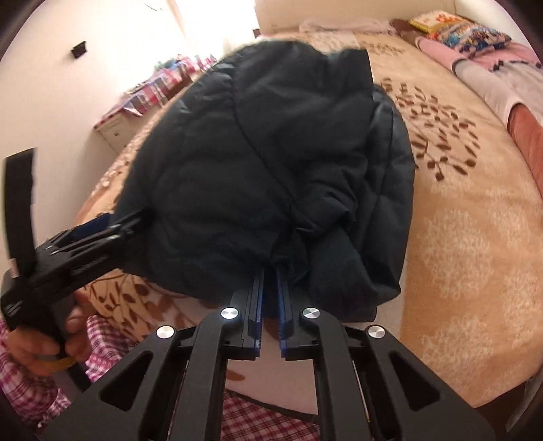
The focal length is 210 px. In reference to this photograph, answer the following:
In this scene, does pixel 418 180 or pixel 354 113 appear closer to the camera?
pixel 354 113

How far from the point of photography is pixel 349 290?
89 mm

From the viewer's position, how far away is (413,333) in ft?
0.410

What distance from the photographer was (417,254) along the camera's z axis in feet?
0.520

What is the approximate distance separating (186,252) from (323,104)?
13.6 centimetres

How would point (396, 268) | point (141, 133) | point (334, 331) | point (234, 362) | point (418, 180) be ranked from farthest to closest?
point (141, 133), point (418, 180), point (234, 362), point (396, 268), point (334, 331)

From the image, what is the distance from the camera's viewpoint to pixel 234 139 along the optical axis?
12.9 centimetres

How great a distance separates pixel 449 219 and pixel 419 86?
1.302ft

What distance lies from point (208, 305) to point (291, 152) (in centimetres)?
15.2

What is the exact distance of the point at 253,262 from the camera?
118 mm

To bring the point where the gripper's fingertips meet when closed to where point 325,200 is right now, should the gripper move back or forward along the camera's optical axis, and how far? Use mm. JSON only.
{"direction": "back", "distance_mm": 28}

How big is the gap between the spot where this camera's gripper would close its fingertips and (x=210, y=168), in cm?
8.3

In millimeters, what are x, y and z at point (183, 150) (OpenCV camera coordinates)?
(-64, -55, 142)

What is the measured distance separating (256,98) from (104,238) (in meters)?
0.145

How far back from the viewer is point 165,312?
192 millimetres

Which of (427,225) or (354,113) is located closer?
(354,113)

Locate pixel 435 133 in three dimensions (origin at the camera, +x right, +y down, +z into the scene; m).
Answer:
(0.261, -0.140, 0.231)

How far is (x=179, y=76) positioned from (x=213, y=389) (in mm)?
1936

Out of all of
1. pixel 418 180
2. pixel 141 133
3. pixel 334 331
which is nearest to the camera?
pixel 334 331

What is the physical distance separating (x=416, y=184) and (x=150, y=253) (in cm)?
28.2

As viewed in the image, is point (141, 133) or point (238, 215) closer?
point (238, 215)

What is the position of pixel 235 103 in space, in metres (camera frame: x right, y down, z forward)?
(-0.025, -0.087, 0.134)

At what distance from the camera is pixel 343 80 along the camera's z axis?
0.124 meters

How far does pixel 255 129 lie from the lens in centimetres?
12.3

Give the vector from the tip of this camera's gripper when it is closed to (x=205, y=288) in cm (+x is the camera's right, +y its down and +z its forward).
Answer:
(-4.4, 0.7, 0.3)

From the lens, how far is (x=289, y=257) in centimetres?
11.0

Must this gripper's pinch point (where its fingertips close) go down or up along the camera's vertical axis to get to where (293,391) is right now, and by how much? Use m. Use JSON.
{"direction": "down", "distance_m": 0.110}
